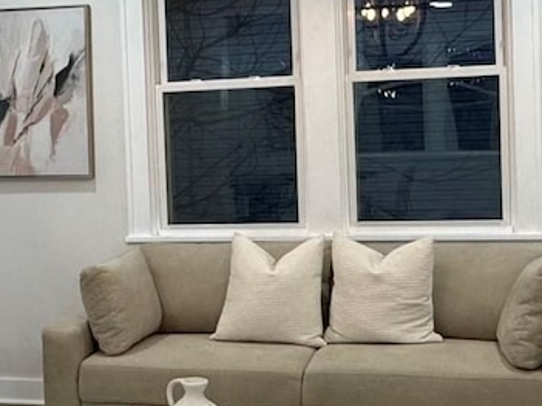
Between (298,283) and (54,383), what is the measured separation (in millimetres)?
1091

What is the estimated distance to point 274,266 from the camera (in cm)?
427

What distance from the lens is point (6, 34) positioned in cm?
494

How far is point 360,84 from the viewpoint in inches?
182

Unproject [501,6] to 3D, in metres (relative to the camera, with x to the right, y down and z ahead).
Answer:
(1.06, -0.90, 4.41)

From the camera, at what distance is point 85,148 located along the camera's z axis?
4.86m

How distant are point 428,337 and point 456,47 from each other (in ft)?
4.58

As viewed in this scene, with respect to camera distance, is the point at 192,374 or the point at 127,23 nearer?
the point at 192,374

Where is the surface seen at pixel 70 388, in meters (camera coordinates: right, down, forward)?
(-0.82, 0.76, 4.01)

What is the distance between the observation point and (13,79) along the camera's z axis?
16.2 ft

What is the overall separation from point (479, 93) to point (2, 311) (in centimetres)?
268

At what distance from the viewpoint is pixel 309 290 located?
4.18m

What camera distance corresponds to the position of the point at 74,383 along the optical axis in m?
4.00

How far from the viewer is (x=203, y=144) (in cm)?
487

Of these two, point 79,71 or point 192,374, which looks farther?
point 79,71

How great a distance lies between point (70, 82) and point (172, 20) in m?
0.59

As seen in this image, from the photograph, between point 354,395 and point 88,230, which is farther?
point 88,230

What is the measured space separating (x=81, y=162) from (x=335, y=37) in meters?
1.42

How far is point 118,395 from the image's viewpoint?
156 inches

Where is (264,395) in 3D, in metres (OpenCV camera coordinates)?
(-0.02, 0.76, 3.83)

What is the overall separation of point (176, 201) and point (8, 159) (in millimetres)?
888
